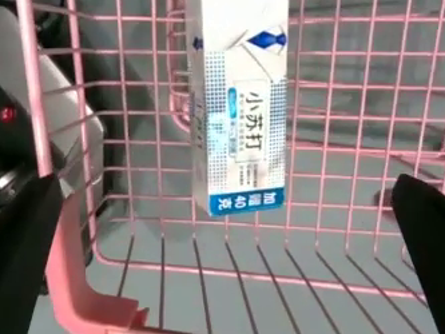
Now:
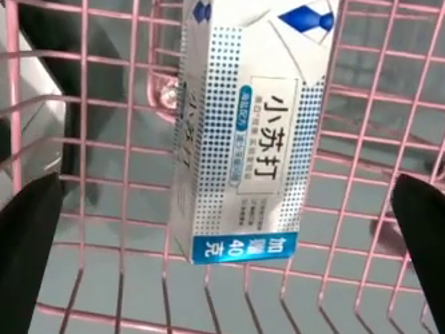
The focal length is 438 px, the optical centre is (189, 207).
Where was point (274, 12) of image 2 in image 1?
[244, 38]
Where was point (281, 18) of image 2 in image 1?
[249, 41]
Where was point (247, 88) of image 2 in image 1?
[233, 89]
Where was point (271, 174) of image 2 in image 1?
[258, 146]
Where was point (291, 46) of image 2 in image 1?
[259, 58]
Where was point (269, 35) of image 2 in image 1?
[242, 53]
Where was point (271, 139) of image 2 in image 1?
[254, 122]
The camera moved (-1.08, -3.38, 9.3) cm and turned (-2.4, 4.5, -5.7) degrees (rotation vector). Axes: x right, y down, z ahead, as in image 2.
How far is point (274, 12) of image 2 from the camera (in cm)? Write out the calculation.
Same point in image 1: (244, 38)
Lens distortion: small
Without the rotation = (244, 38) rotated by (2.4, -4.5, 5.7) degrees = (228, 23)
Disparity in x = 228 - 274 = -46 px
Pixels from centre = 228 - 189 = 39 px
Depth = (focal length × move right - pixels from centre × move ahead) / disparity = (438 × (-1.08) - 39 × 9.3) / (-46) = (-473.04 - 362.7) / (-46) = -835.74 / (-46) = 18.2 cm
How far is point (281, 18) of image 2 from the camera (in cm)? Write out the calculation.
Same point in image 1: (249, 41)
Lens distortion: small
Without the rotation = (249, 41) rotated by (2.4, -4.5, 5.7) degrees = (232, 27)
Disparity in x = 232 - 281 = -49 px
Pixels from centre = 232 - 189 = 43 px
Depth = (focal length × move right - pixels from centre × move ahead) / disparity = (438 × (-1.08) - 43 × 9.3) / (-49) = (-473.04 - 399.9) / (-49) = -872.94 / (-49) = 17.8 cm
